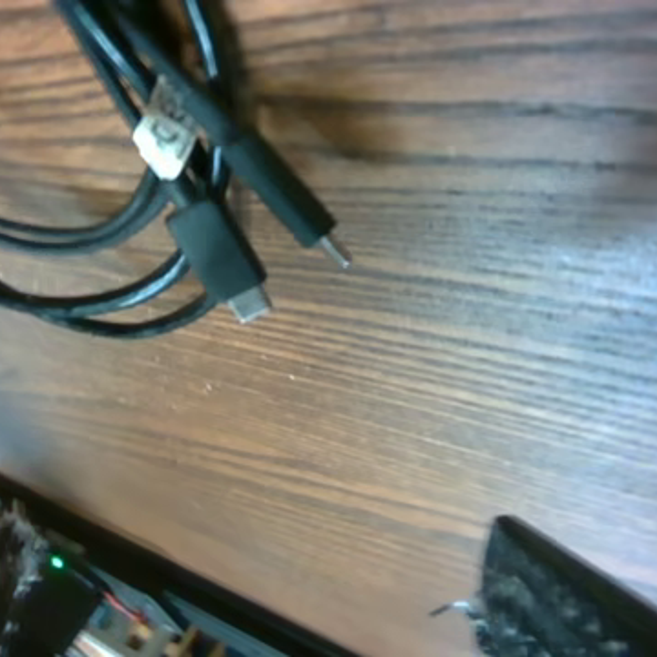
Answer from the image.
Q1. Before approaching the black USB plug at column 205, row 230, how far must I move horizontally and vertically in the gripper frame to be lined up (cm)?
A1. You'd move 1.1 centimeters left and 3.9 centimeters up.

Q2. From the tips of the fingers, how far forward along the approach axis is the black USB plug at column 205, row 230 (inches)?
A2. About 1.7 inches along the axis.

